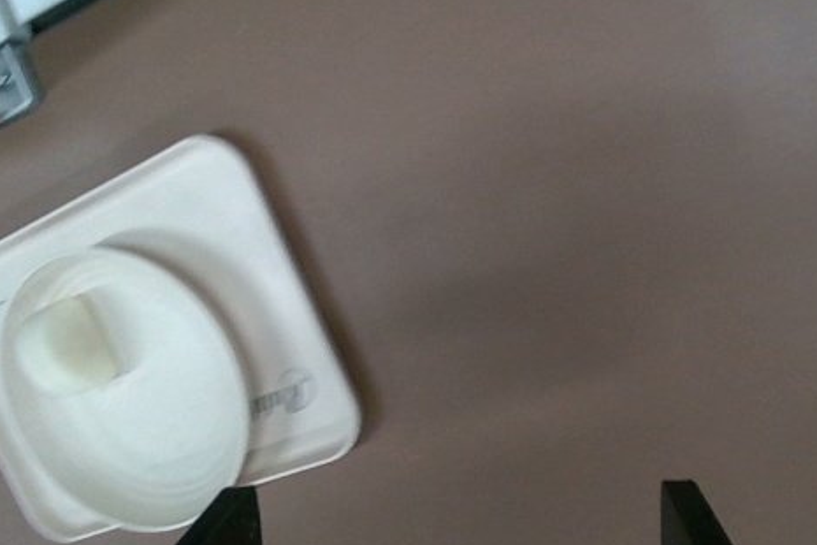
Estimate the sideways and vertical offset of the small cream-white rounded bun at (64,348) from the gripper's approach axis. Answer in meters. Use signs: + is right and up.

[-0.286, -0.043]

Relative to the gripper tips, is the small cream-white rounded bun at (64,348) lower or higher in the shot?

higher

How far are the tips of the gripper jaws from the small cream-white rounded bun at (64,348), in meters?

0.410

